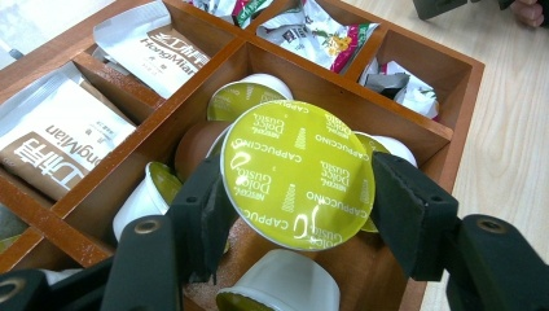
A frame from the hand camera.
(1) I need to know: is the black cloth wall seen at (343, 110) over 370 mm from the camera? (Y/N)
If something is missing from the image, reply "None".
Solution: None
(2) Report the depth value at the box wall seen at (464, 83). Reply in plain English. If something is missing from the image, reply "None".
Solution: Roughly 163 mm.
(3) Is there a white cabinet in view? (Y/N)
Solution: N.
